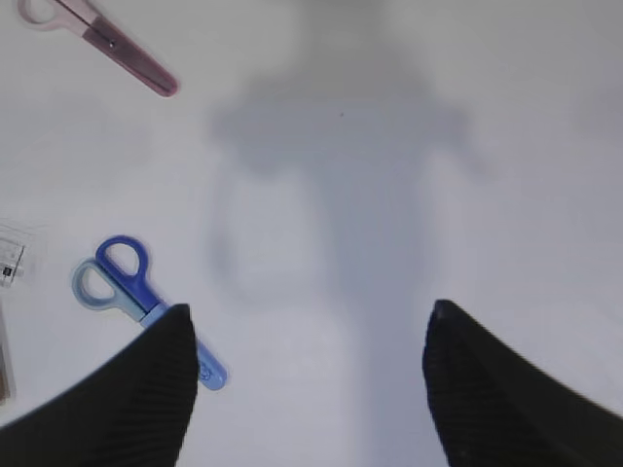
Input: I'm trying to aim at the pink scissors seen at (74, 15) — tell me the sideways and up/down shift.
Output: left 15.1 cm; up 6.2 cm
Input: Exercise: find the lateral displacement from the fingertips to the blue scissors seen at (132, 297).
Output: left 11.3 cm
Input: Camera-to-pink scissors seen at (74, 15) range?
Output: about 32.0 cm
